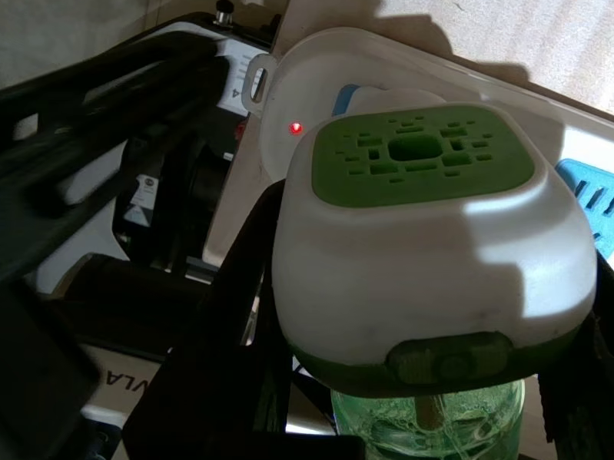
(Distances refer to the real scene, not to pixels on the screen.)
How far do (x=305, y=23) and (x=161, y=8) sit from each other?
98.5 centimetres

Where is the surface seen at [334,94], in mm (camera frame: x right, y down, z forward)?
(8, -38, 138)

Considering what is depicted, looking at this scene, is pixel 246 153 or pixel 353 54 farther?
pixel 246 153

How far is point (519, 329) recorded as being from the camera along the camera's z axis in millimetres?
72

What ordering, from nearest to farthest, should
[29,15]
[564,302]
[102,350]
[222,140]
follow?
[564,302], [102,350], [222,140], [29,15]

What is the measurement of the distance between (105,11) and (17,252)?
1.079 meters

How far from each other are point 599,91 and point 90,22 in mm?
1128

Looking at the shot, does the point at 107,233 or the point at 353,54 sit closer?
the point at 353,54

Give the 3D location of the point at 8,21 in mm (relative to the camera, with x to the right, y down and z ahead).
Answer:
(-622, -439, 1103)

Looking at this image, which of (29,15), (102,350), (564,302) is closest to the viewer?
(564,302)

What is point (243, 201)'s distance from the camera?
7.72 inches

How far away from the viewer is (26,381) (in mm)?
142

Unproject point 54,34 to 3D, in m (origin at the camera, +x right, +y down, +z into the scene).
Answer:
(-0.529, -0.414, 1.099)

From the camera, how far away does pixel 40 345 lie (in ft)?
0.472

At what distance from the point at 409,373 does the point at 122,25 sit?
3.778 ft

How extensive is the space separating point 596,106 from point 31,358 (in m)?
0.197

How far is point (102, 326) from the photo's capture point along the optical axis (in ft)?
1.471

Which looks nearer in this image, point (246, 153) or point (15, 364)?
point (15, 364)

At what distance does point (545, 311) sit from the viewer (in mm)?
71

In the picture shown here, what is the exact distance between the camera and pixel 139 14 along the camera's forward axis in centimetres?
104.2

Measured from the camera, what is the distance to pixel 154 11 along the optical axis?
3.387 ft

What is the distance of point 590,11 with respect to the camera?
0.153 meters
